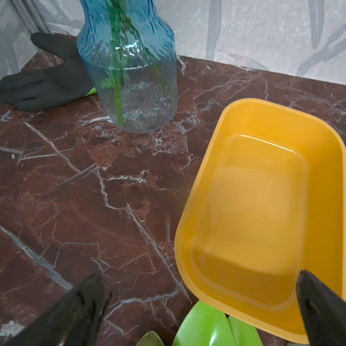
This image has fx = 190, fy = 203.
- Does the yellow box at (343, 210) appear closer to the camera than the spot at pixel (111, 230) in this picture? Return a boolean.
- True
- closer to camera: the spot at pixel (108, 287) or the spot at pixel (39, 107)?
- The spot at pixel (108, 287)
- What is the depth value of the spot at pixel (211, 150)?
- About 228 mm
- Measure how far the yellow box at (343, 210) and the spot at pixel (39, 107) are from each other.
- About 456 mm
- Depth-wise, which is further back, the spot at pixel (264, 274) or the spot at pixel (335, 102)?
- The spot at pixel (335, 102)
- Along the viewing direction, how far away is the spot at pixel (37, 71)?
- About 380 mm
